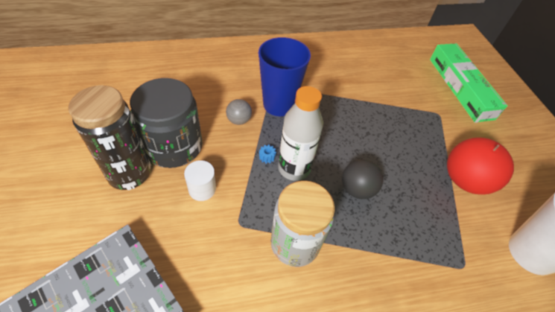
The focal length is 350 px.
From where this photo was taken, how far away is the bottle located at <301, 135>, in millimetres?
438
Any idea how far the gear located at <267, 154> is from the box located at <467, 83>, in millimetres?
388
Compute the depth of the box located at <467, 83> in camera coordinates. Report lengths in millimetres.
626
